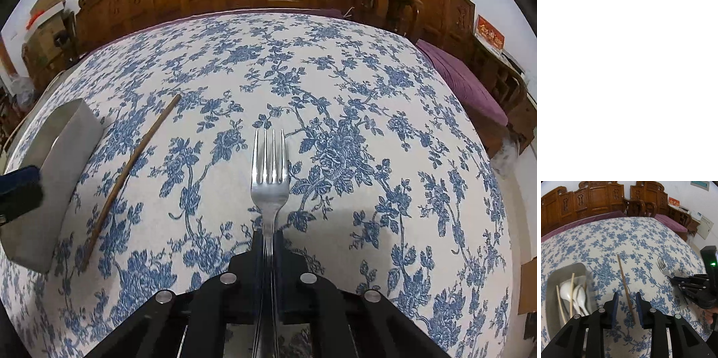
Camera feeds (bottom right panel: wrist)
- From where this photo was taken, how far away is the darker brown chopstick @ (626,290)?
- around 20.5 centimeters
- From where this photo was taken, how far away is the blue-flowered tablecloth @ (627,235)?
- around 36.2 centimeters
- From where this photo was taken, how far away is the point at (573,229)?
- around 40.4 centimeters
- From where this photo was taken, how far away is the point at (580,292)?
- around 16.9 centimeters
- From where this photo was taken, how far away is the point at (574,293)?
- around 15.9 centimeters
